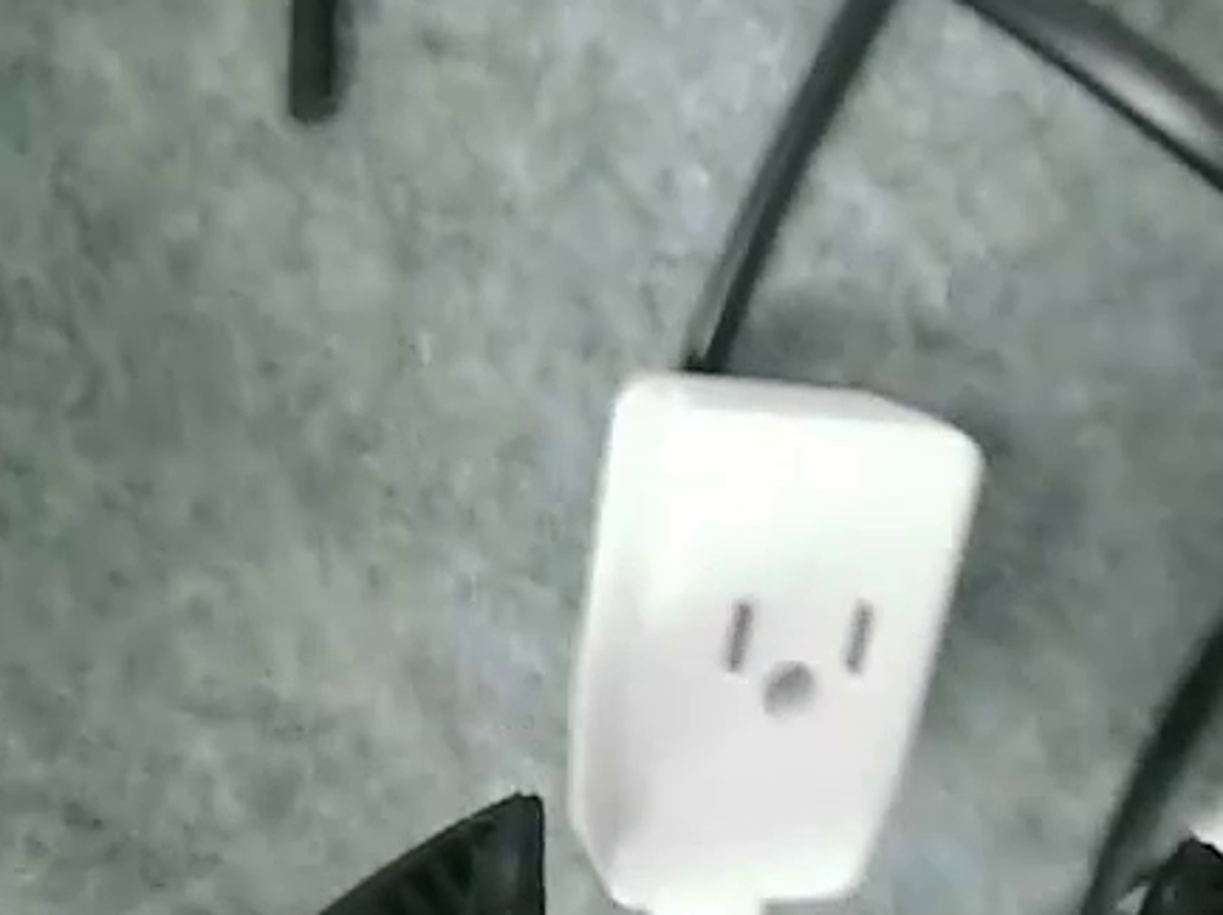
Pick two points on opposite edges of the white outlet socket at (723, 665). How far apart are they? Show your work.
Real span ~ 3.4 cm
Edge pixels: (578, 636), (922, 705)
Span in the image = sqrt((922 - 578)**2 + (705 - 636)**2) = 351 px
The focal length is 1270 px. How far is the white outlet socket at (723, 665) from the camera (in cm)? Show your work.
Depth = focal length * real span / span in the image = 1270 * 3.4 / 351 = 12.3 cm
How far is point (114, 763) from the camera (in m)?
0.147
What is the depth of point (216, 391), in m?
0.130
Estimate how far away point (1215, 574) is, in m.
0.134
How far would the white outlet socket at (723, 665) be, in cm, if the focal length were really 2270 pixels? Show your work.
Depth = focal length * real span / span in the image = 2270 * 3.4 / 351 = 22.0 cm
